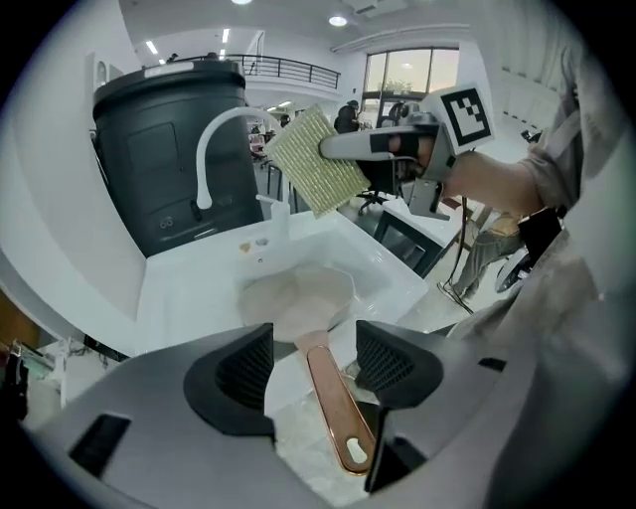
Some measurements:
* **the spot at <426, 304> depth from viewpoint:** 1021 mm
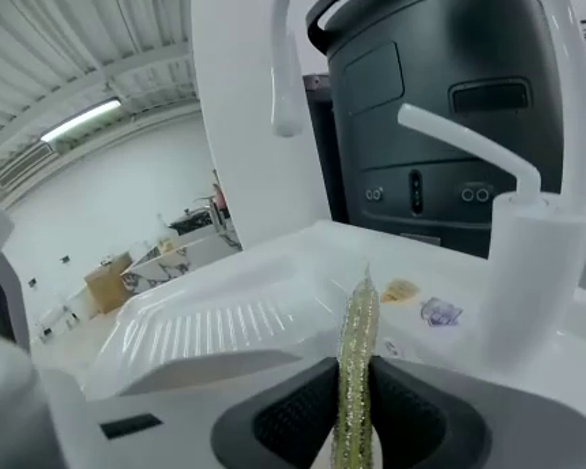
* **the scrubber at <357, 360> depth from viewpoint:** 85 mm
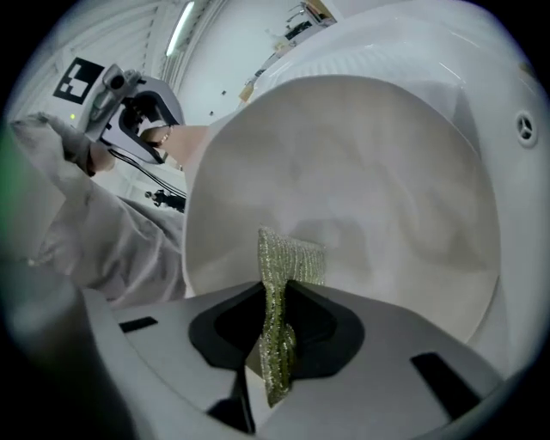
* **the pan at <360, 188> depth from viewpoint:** 143 mm
